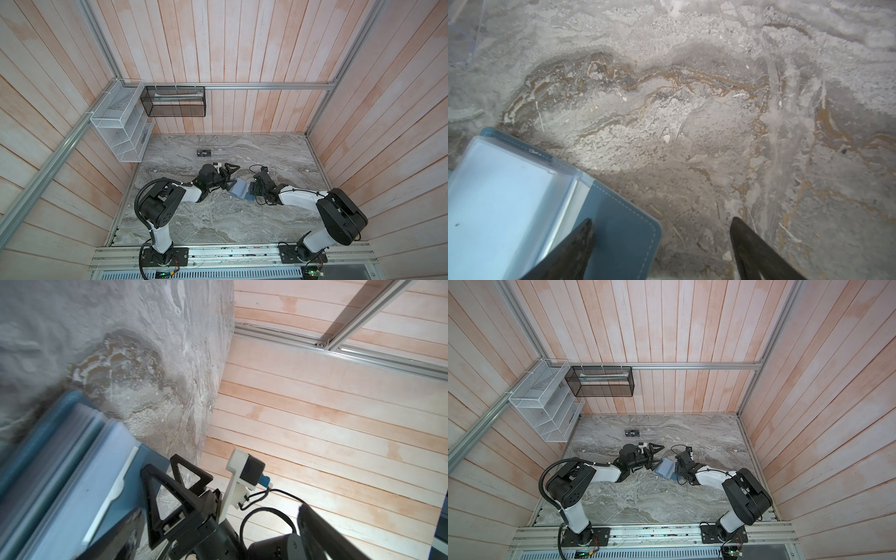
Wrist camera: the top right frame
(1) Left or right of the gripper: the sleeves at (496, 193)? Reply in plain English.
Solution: Relative to my fingers, the sleeves at (496, 193) is on my left.
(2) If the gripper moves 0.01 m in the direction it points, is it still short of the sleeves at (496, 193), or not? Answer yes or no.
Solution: Yes
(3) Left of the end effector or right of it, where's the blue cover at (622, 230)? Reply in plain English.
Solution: To line up with the blue cover at (622, 230), the gripper must shift left.
